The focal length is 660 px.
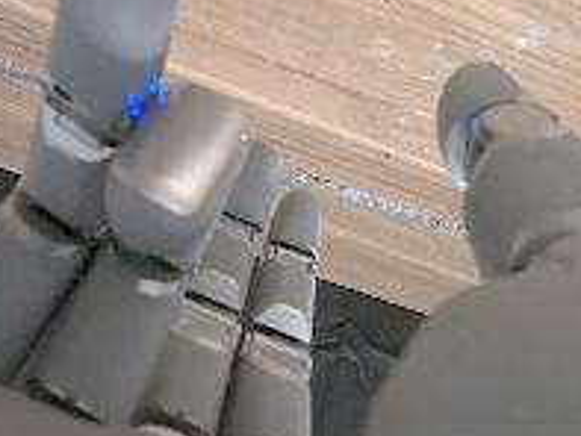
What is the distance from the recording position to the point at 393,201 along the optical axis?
0.421m

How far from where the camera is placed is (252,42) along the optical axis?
0.934 feet

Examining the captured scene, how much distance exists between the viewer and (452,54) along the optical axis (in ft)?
0.852

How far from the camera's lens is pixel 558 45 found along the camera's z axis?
24.0cm

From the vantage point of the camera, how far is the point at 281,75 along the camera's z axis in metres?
0.306
